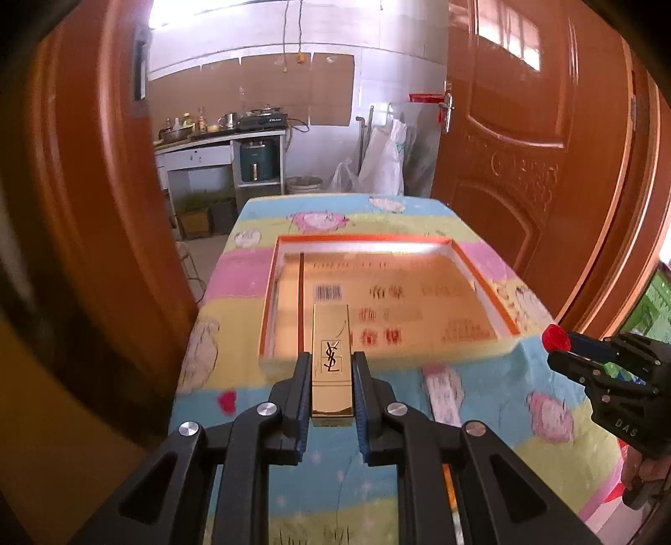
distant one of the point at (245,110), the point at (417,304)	the point at (245,110)
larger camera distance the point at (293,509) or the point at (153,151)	the point at (153,151)
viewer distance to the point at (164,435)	18.6 centimetres
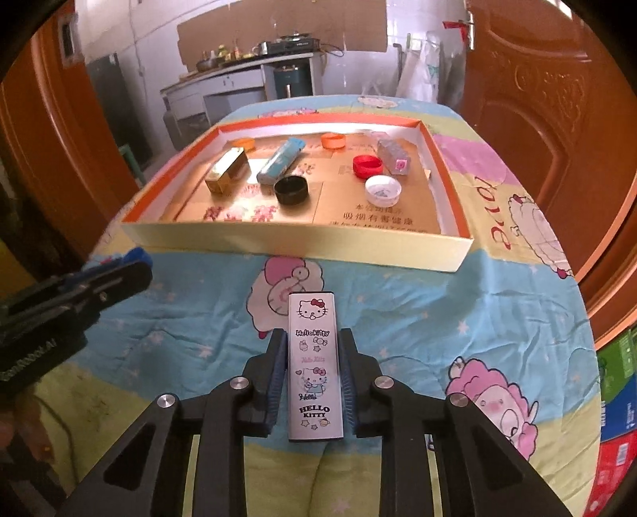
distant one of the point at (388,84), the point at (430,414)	the point at (388,84)
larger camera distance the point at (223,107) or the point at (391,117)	the point at (223,107)
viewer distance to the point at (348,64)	137.7 centimetres
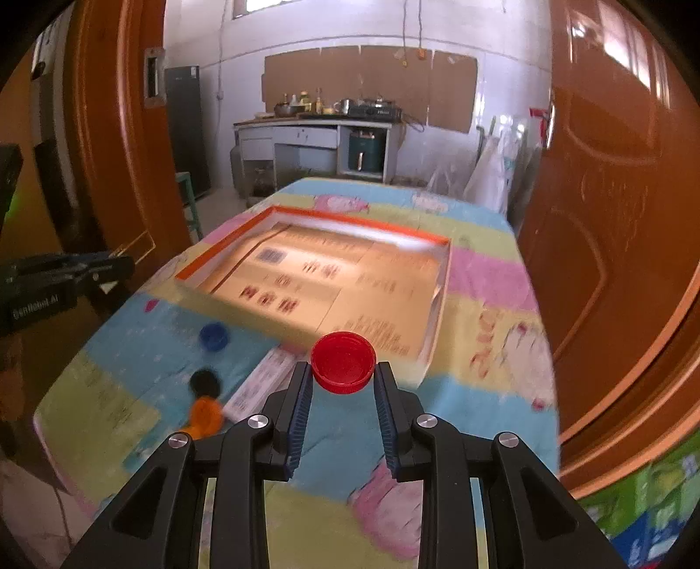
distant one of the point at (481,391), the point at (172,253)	the point at (172,253)
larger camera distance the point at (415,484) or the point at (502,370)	the point at (502,370)
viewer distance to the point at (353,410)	20.5 centimetres
